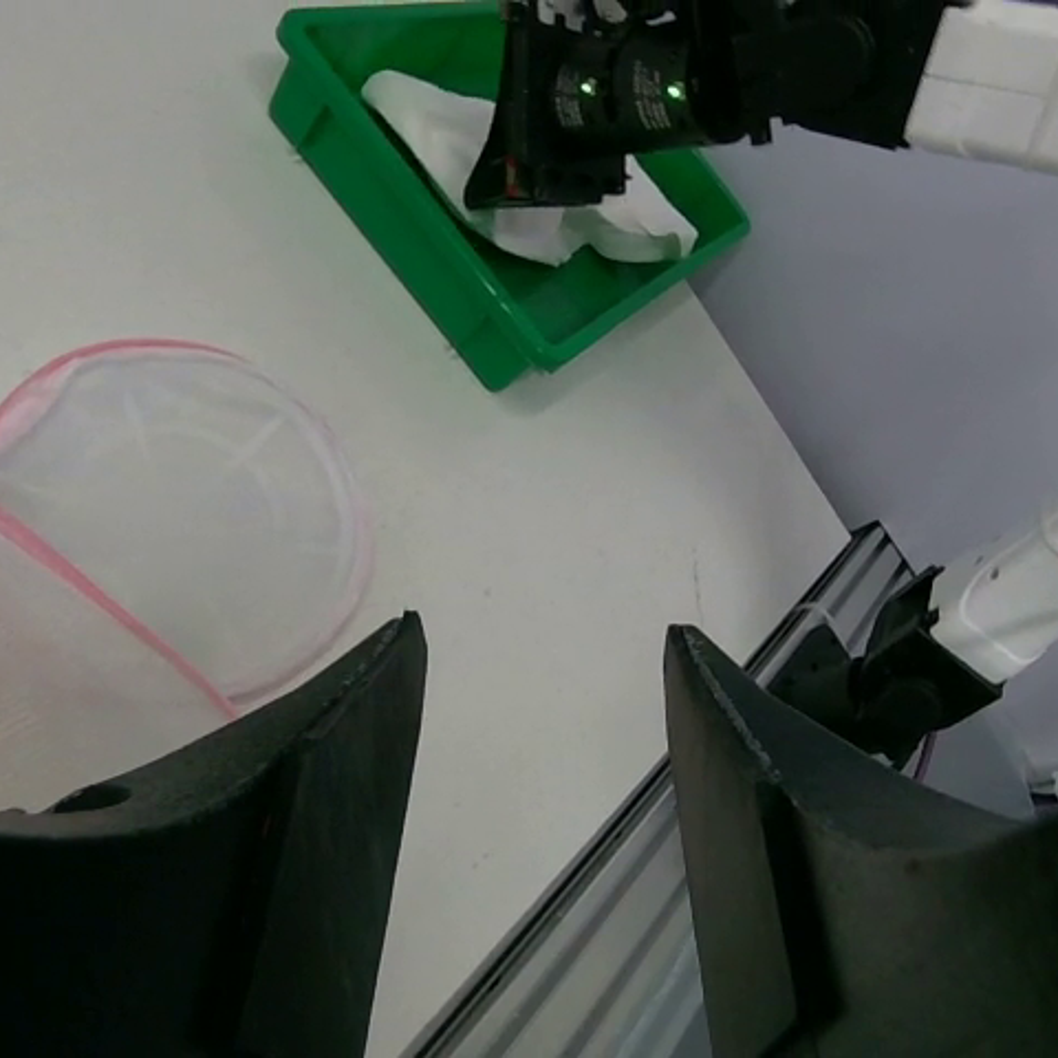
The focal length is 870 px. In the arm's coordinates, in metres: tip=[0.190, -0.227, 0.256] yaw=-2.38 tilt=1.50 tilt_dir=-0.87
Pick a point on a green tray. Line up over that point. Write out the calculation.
Green tray: pixel (514, 314)
Spot straight below the gripper: (126, 876)
Offset right in the image ≈ 0.104 m
Offset up in the image ≈ 0.310 m
Image right, in the arm's axes = (cos(yaw), sin(yaw)) = (cos(-2.38), sin(-2.38)) = (-0.724, -0.690)
Image up, in the arm's axes = (-sin(yaw), cos(yaw)) = (0.690, -0.724)
Move = offset right · image right + offset up · image up = 0.104 · (-0.724, -0.690) + 0.310 · (0.690, -0.724) = (0.139, -0.296) m
New position = tip + move = (0.190, -0.227) + (0.139, -0.296) = (0.329, -0.523) m
Distance to move = √(0.139² + (-0.296)²) = 0.327 m
Already lined up (within 0.02 m)? 0.327 ≥ 0.02, so no
